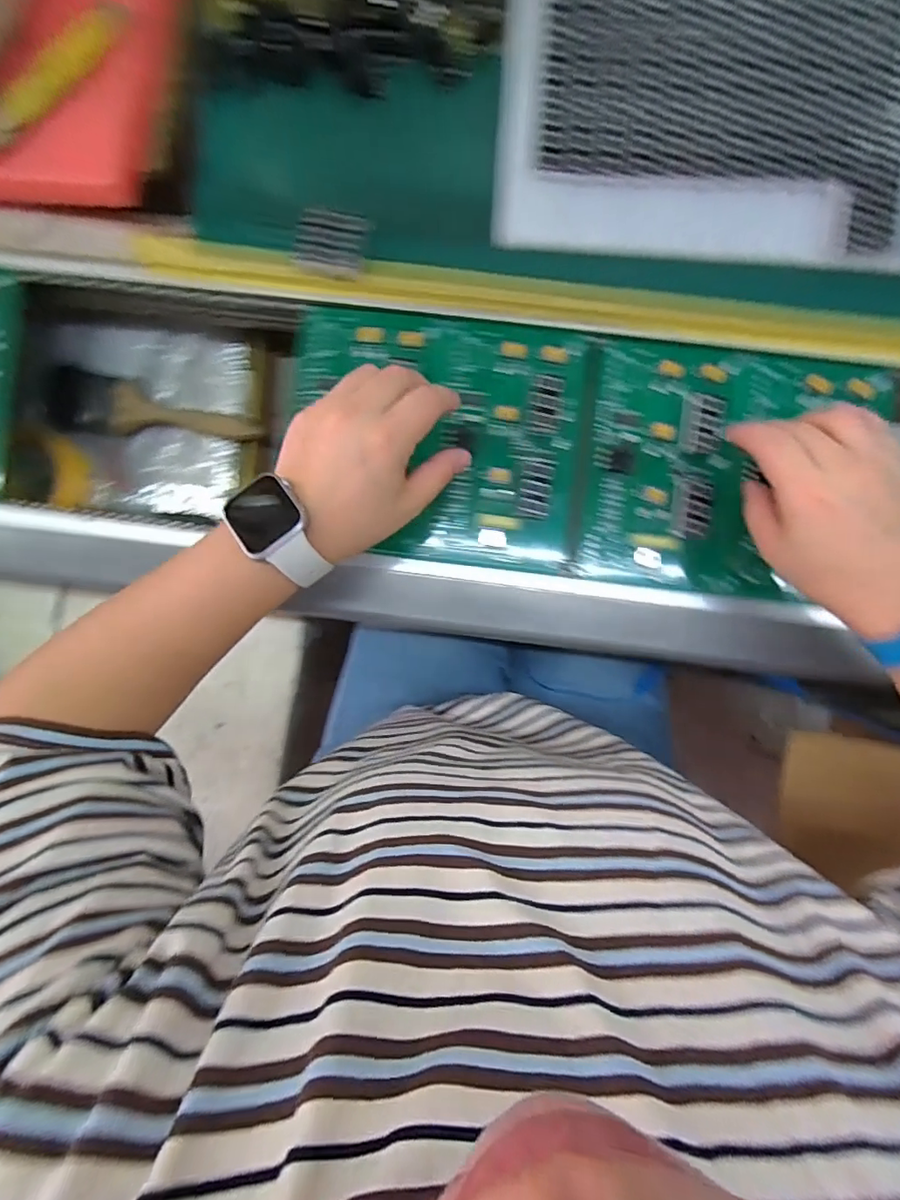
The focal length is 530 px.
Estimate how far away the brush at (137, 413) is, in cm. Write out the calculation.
Opposite edges: (46, 381), (261, 440)
Physical span across the view ~ 19.6 cm
Apparent span = sqrt((261 - 46)**2 + (440 - 381)**2) = 223 px
Distance = focal length * physical span / apparent span = 530 * 19.6 / 223 = 46.6 cm
